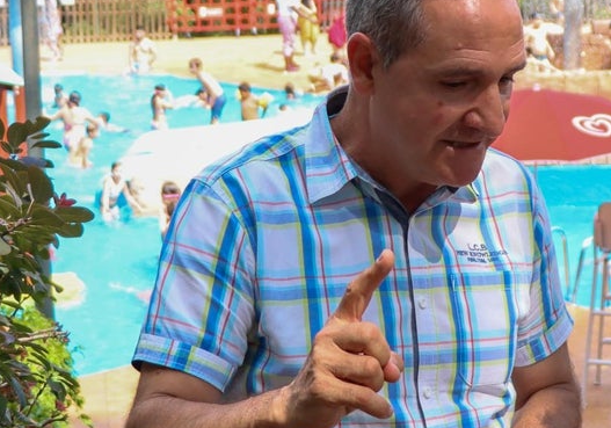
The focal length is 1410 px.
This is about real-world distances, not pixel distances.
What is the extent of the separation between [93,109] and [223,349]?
22.6 meters

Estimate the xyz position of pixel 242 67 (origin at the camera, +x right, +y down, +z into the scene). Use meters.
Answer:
(-1.18, -2.77, 27.16)

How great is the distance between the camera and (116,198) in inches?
671

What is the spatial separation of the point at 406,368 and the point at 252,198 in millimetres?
317

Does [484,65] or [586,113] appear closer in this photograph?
[484,65]

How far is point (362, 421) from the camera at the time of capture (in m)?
1.89

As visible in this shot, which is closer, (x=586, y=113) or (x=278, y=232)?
(x=278, y=232)

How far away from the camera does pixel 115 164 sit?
56.6 feet

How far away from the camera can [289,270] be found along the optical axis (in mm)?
1924

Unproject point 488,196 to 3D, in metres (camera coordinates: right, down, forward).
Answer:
(0.28, -0.03, 2.12)

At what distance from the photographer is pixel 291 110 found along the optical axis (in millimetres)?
18528

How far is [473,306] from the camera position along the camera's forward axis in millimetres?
2014

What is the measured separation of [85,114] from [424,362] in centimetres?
1838

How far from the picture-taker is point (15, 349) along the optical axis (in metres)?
2.17

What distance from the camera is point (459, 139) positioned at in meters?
1.89

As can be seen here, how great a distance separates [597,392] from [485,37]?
6.49 metres

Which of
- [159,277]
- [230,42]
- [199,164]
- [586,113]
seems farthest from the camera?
[230,42]

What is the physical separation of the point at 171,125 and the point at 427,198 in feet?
68.8

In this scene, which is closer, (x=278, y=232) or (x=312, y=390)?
(x=312, y=390)

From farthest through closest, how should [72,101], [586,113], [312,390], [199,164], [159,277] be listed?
[72,101] → [199,164] → [586,113] → [159,277] → [312,390]

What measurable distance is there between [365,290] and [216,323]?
28cm

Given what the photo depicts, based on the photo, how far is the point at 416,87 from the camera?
6.17 ft

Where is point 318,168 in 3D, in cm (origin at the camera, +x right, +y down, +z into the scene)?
(2, -6, 198)
